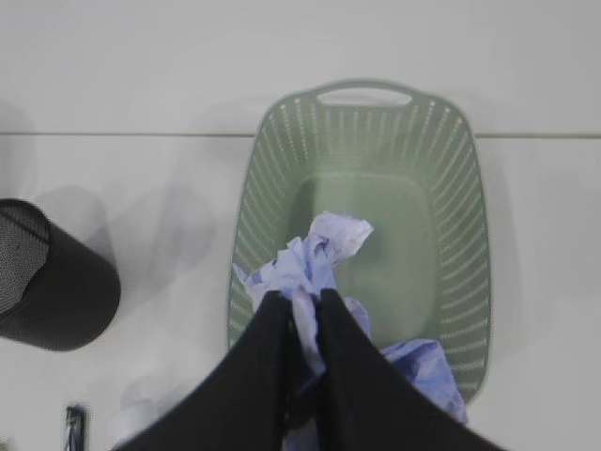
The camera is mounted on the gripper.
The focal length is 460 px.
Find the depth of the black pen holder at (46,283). Estimated at 286 millimetres.
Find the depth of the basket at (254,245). Estimated at 329 millimetres.
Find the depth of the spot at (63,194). Estimated at 426 millimetres.
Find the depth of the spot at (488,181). Estimated at 389 millimetres.
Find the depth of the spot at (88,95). Estimated at 471 millimetres.
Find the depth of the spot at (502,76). Estimated at 429 millimetres.
